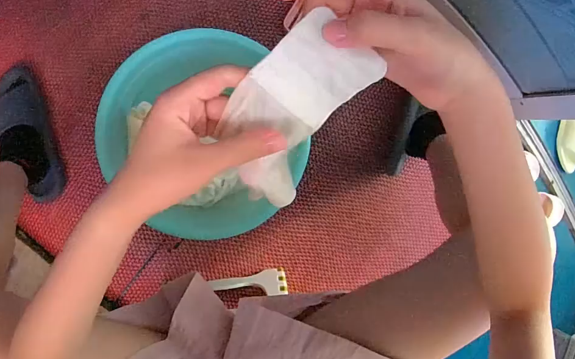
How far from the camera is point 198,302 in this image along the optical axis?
46.0cm

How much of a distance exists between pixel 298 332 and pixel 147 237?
396mm

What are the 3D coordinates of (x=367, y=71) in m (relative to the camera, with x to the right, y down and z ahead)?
(0.047, -0.062, 0.207)

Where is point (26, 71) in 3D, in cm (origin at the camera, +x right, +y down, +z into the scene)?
(-49.2, -23.7, 58.6)

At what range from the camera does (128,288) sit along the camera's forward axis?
0.66 metres

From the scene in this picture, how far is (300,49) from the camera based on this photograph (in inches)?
8.06

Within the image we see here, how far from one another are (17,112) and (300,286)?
67.9 centimetres

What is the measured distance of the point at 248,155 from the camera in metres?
0.22

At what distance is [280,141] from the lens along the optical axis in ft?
0.73

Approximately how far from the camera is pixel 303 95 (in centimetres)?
22.3

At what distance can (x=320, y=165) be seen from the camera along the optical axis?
713mm

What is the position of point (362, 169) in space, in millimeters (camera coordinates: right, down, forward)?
(147, -22, 726)

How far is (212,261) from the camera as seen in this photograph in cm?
70.5

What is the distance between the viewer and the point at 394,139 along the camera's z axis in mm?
721
